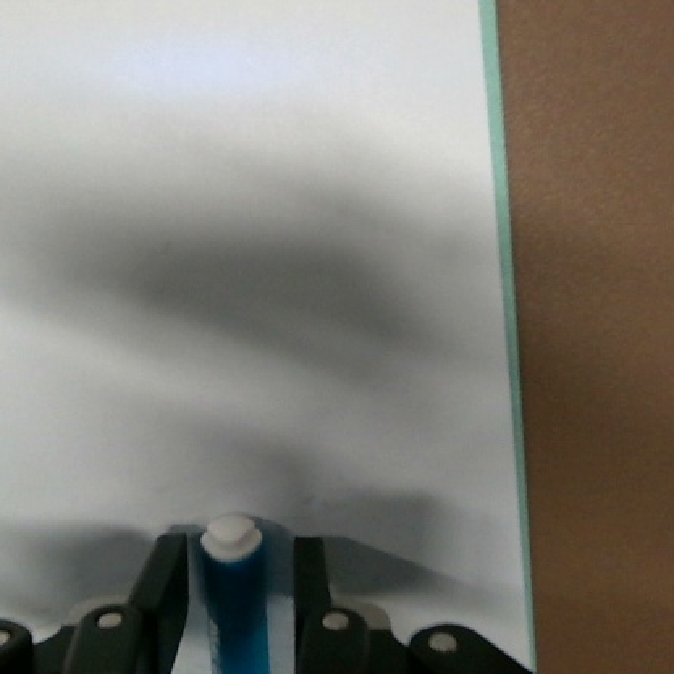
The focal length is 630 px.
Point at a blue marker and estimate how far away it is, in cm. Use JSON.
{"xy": [233, 540], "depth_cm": 15.4}
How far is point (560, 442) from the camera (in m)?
0.157
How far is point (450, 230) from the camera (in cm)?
14.4
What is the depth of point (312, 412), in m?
0.155
